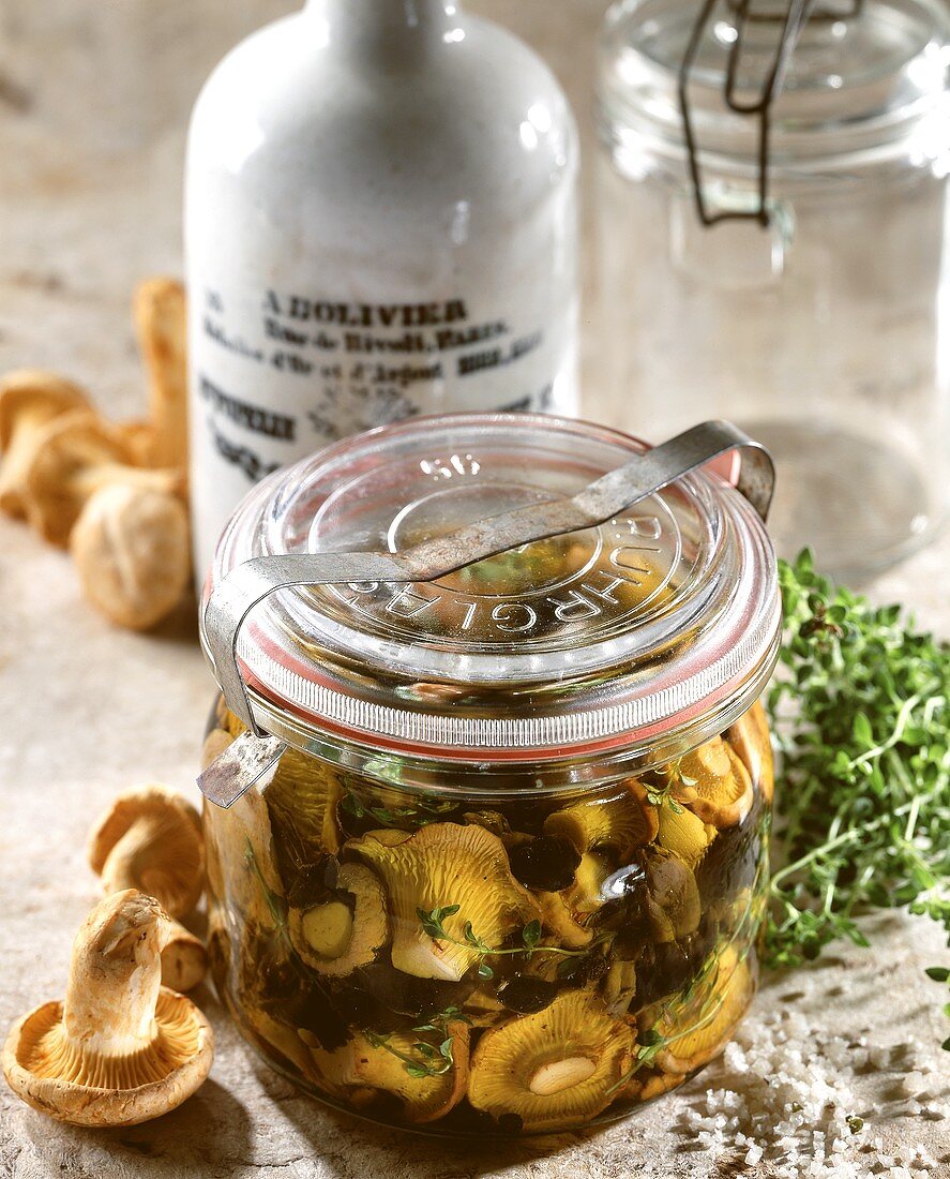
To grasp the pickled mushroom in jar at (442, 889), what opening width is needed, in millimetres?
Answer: 30 millimetres
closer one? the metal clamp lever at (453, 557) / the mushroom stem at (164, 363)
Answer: the metal clamp lever
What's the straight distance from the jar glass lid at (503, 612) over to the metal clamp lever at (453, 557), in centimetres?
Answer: 1.4 centimetres
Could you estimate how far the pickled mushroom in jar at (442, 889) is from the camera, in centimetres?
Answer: 45.0 centimetres
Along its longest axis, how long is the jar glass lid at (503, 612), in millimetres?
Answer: 101 millimetres
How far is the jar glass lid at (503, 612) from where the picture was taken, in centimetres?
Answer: 46.4 centimetres
